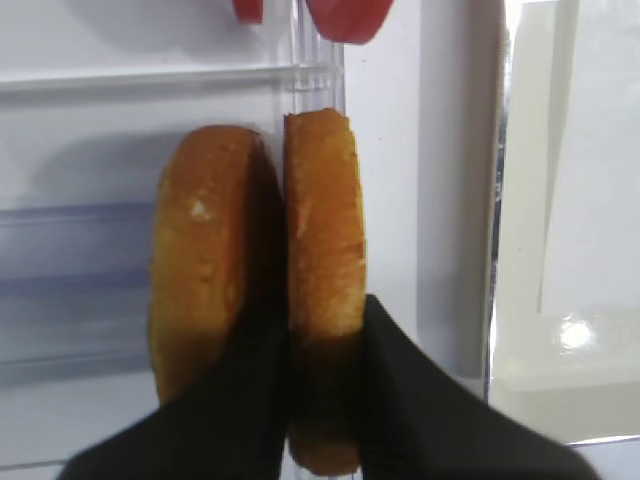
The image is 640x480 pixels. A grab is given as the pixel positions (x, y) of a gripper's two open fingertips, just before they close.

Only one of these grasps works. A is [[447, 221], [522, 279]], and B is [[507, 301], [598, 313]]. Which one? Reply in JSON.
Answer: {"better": "A", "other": "misses"}

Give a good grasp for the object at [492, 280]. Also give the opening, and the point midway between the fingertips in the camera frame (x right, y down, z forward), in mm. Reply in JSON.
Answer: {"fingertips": [[456, 227], [520, 226]], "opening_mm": 26, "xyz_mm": [68, 4, 200]}

